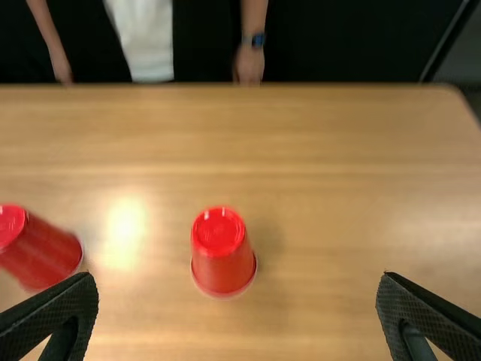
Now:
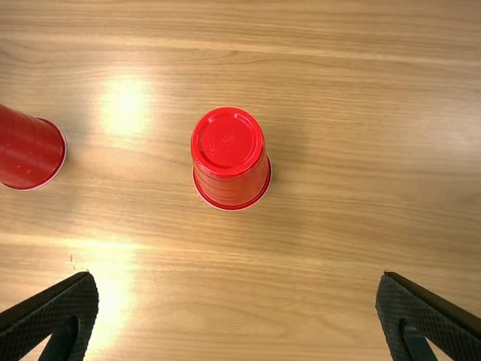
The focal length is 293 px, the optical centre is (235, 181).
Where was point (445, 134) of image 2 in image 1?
[392, 222]
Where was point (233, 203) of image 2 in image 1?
[225, 288]
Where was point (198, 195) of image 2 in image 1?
[195, 287]
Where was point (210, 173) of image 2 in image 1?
[205, 255]
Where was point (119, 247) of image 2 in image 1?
[122, 341]
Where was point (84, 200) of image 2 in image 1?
hidden
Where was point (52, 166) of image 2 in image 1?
[70, 269]
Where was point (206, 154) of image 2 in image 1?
[202, 241]
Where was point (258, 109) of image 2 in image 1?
[242, 213]
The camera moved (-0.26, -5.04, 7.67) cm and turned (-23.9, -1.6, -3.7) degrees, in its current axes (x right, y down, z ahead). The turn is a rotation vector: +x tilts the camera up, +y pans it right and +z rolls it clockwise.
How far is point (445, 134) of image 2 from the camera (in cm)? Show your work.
Same point in image 1: (392, 222)
Lens distortion: small
With the camera's turn undone = (392, 222) rotated by (23.9, 1.6, 3.7) degrees = (407, 108)
Shift in x = 407 - 445 = -38 px
Pixels from centre = 407 - 235 = 172 px
Depth = (focal length * move right - pixels from centre * move ahead) / shift = (293 * (-0.26) - 172 * 7.67) / (-38) = (-76.18 - 1319.24) / (-38) = -1395.42 / (-38) = 36.7 cm
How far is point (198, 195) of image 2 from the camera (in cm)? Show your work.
Same point in image 1: (195, 287)
Lens distortion: small
With the camera's turn undone = (195, 287) rotated by (23.9, 1.6, 3.7) degrees = (203, 158)
Shift in y = 158 - 195 = -37 px
Pixels from centre = 158 - 181 = -23 px
Depth = (focal length * move down - pixels from centre * move ahead) / shift = (293 * (-5.04) - (-23) * 7.67) / (-37) = (-1476.72 - (-176.41)) / (-37) = -1300.31 / (-37) = 35.1 cm
